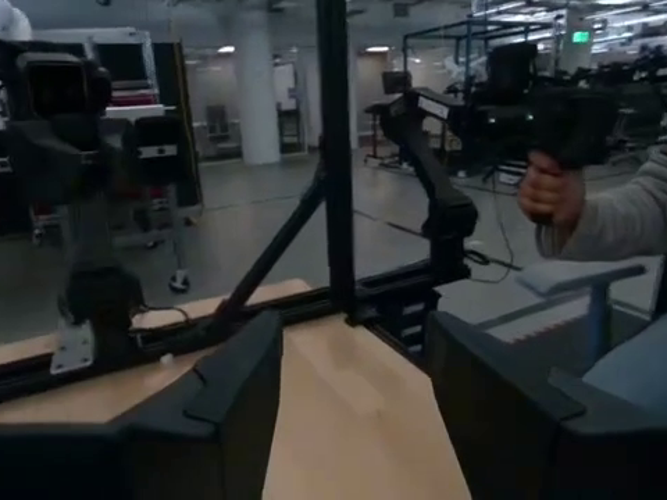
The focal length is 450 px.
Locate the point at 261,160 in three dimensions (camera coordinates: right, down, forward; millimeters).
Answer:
(-914, -1138, 5710)

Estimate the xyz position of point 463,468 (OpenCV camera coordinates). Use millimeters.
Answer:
(25, 43, 88)

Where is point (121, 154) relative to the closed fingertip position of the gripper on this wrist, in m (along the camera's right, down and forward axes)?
(-0.173, -0.095, 0.238)

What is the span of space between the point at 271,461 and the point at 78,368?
1.065 feet

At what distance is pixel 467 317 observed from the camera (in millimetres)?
2350

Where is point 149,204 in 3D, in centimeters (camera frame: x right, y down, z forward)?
(-142.5, -34.8, 343.0)

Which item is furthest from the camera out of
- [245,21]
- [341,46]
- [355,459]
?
[245,21]

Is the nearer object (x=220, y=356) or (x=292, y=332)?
(x=220, y=356)

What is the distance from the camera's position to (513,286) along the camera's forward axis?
8.804 ft

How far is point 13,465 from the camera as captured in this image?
0.03 meters

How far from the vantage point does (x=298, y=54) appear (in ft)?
18.25

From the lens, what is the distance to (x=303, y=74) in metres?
5.63

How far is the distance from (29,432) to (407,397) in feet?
1.77

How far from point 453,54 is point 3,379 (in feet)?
19.15

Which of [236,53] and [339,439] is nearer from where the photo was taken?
[339,439]

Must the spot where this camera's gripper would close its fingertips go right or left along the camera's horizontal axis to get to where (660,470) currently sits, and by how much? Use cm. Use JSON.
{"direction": "right", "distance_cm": 2.6}

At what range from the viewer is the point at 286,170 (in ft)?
18.35

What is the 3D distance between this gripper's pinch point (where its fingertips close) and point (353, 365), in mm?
517

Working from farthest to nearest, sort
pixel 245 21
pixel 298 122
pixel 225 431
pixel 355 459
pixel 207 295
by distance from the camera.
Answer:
pixel 298 122
pixel 245 21
pixel 207 295
pixel 355 459
pixel 225 431

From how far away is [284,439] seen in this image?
47.8 cm

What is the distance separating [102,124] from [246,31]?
218.23 inches

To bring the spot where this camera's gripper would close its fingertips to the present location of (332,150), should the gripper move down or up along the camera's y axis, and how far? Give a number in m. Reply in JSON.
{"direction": "up", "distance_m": 0.173}

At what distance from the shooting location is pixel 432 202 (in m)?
0.85

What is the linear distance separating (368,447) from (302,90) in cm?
567.0

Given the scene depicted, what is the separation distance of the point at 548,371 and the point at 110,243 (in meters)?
0.63

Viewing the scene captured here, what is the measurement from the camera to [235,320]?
722 millimetres

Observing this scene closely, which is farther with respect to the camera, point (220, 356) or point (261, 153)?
point (261, 153)
